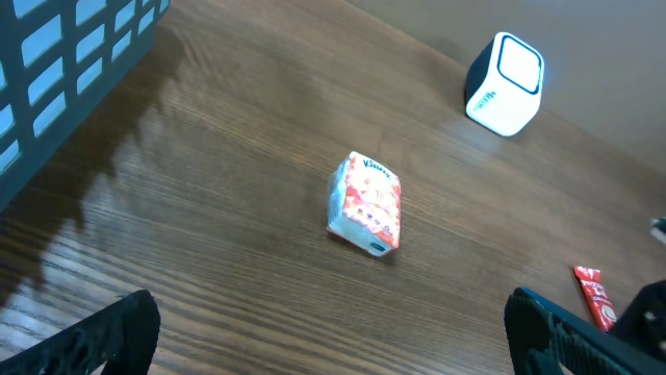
Prompt: Should you shift left or right to be lined up with the red stick sachet?
A: left B: right
Response: B

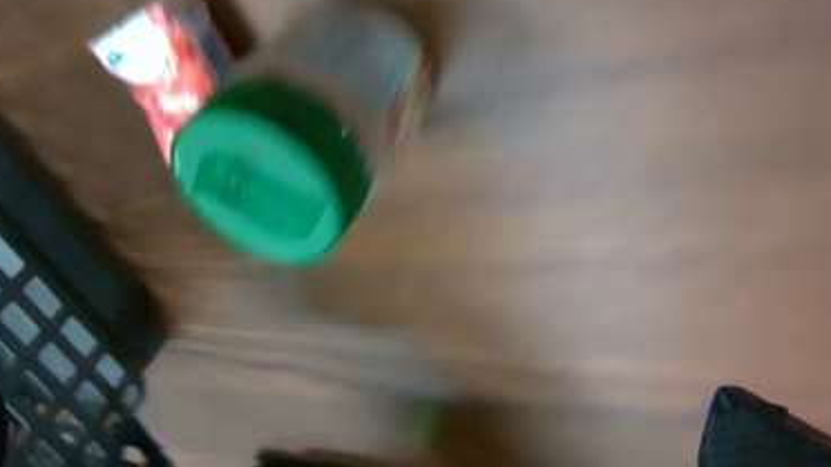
Prompt: Should you shift left or right to be lined up with the jar?
A: left B: right
Response: A

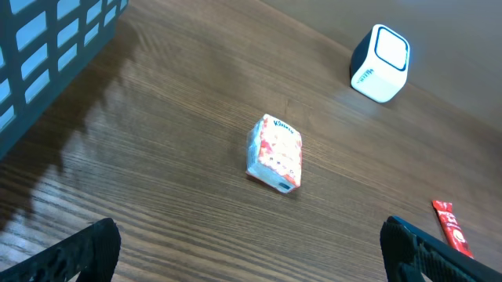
Prompt: Should you shift left or right to be lined up with the red stick sachet?
A: left B: right
Response: B

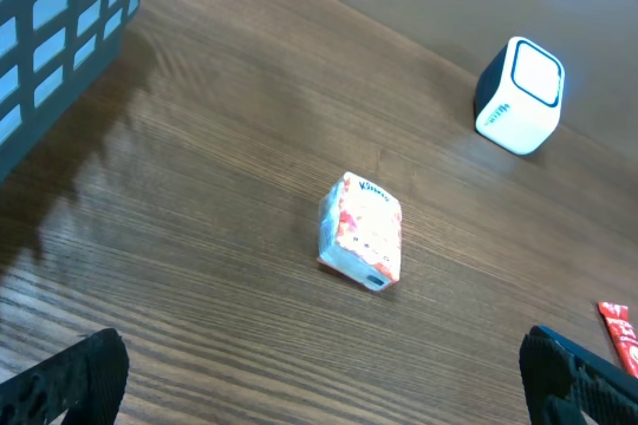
Prompt: Should you shift left or right to be lined up with the red stick sachet?
A: right B: left
Response: A

